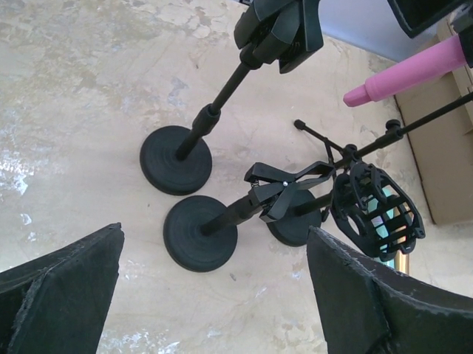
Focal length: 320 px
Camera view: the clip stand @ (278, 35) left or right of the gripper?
right
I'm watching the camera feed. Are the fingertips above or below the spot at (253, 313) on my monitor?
above
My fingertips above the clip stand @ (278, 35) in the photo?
no
